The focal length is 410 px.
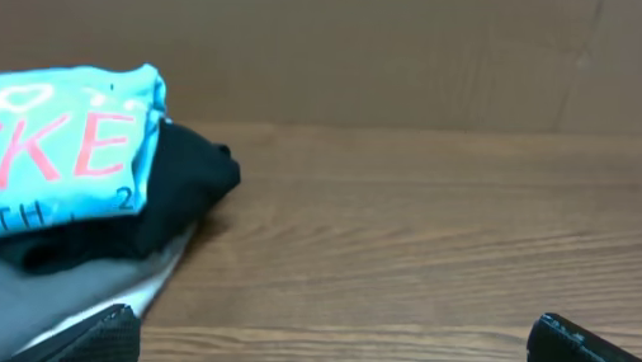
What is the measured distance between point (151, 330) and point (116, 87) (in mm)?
198

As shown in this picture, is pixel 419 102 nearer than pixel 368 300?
No

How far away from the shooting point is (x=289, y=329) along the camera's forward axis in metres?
0.297

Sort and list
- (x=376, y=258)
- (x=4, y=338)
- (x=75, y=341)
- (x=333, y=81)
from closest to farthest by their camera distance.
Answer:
(x=75, y=341) < (x=4, y=338) < (x=376, y=258) < (x=333, y=81)

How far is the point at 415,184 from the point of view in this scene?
1.564ft

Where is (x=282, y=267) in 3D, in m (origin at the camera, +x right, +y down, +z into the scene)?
(-0.033, 0.073, 0.352)

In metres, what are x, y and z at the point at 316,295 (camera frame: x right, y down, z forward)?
(-0.003, 0.090, 0.326)

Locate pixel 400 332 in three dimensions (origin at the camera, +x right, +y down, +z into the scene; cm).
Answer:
(5.8, 11.0, 29.7)

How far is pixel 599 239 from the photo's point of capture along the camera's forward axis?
1.302 ft

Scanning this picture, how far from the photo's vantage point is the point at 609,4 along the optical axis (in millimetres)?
529

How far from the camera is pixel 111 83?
13.86 inches

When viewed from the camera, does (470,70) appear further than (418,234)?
Yes

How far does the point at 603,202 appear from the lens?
45.5 cm

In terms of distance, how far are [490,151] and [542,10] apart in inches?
7.77

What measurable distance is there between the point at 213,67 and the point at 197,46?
0.034 m

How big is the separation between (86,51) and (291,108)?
281mm

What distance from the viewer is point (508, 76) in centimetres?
58.1

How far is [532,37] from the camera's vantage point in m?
0.552

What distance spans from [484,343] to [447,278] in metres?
0.066

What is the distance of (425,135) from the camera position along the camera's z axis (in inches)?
23.62

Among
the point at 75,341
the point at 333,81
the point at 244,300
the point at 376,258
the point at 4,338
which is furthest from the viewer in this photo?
the point at 333,81

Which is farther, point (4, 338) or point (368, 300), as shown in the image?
point (368, 300)

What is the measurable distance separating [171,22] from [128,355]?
531mm
